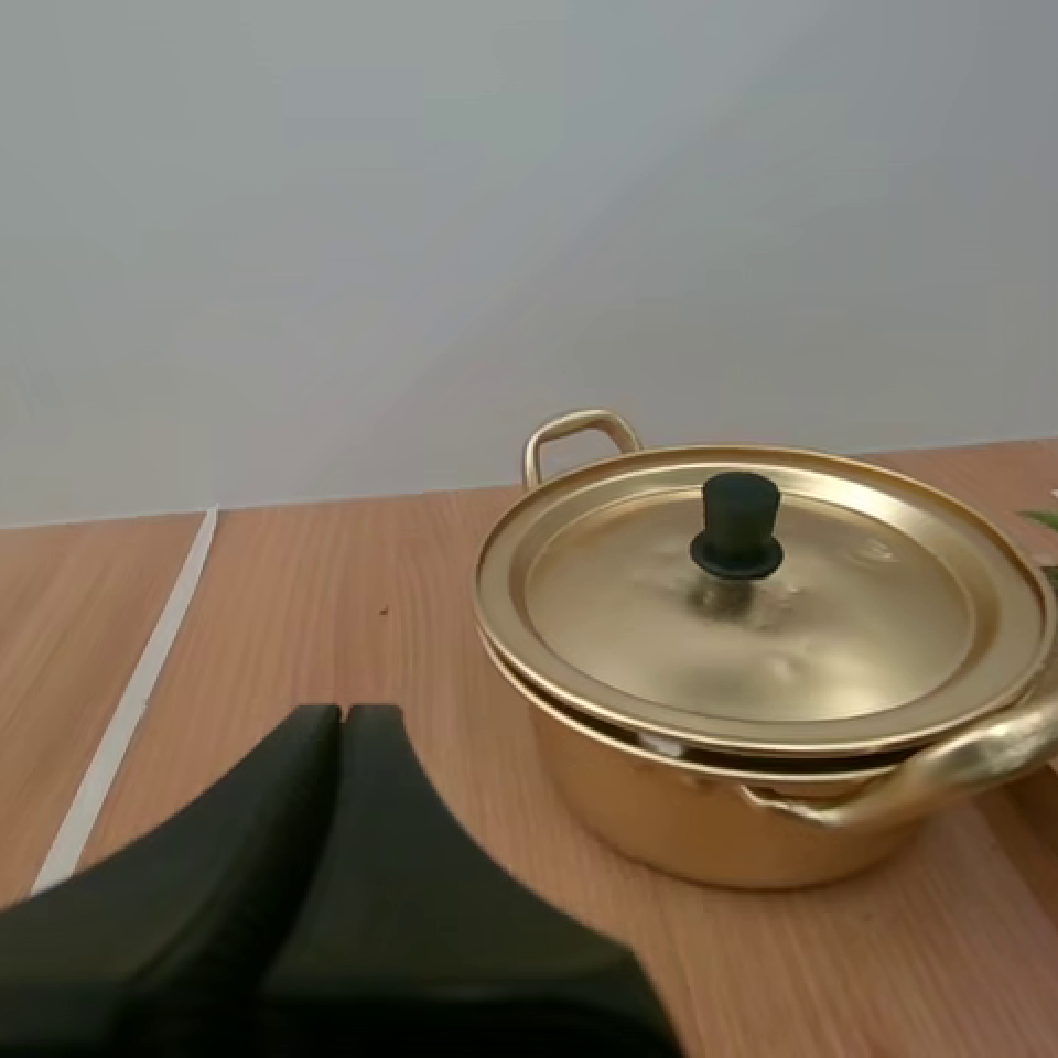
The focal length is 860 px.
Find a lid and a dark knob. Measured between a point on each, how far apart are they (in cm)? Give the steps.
Lid: pixel (743, 600), depth ≈ 25.5 cm
Dark knob: pixel (735, 545), depth ≈ 25.9 cm
Gap across the image ≈ 1.6 cm
Depth gap = 25.9 - 25.5 = 0.4 cm
Distance = sqrt(gap across the image^2 + depth gap^2) = sqrt(1.6^2 + 0.4^2) = 1.6 cm
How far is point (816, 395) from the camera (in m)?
0.469
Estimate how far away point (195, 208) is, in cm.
42.0
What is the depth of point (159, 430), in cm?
48.2
